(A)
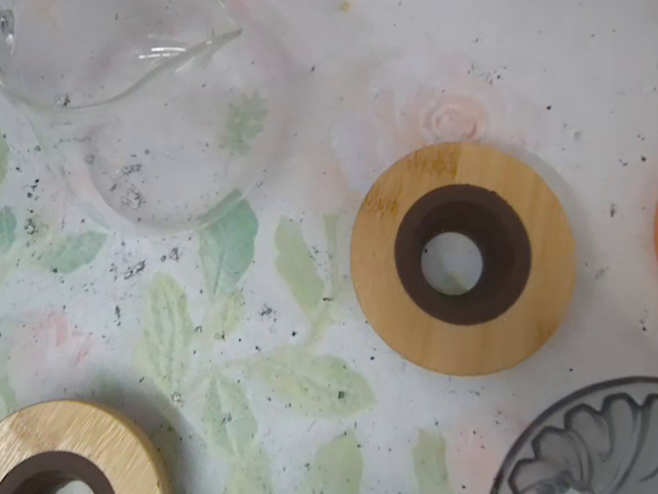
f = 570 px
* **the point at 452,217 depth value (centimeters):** 27
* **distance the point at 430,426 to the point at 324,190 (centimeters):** 12
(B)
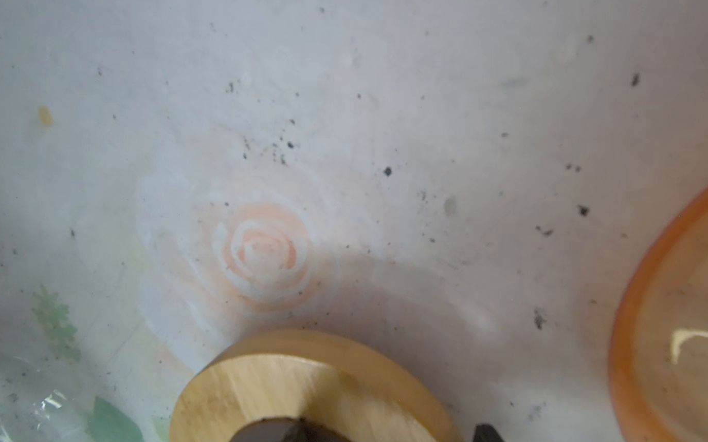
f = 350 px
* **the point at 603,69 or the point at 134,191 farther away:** point at 134,191
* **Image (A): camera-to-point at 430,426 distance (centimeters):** 27
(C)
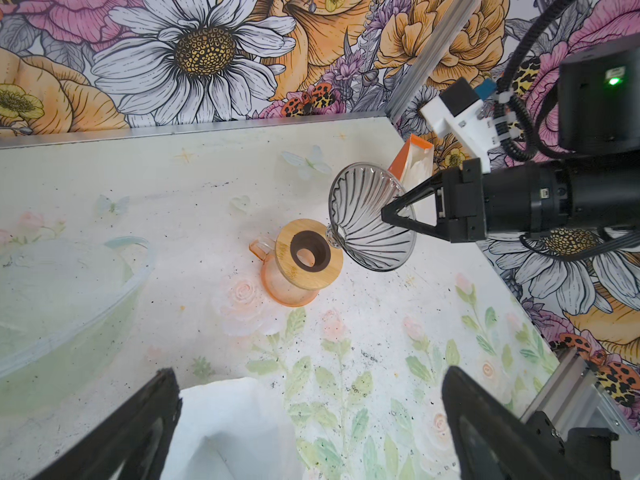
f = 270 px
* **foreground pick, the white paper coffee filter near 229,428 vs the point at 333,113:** white paper coffee filter near 229,428
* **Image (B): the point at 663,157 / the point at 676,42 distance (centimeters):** 2
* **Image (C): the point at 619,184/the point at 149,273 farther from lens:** point at 149,273
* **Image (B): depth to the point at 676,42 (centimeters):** 7
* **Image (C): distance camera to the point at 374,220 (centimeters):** 32
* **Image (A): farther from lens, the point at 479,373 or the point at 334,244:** point at 334,244
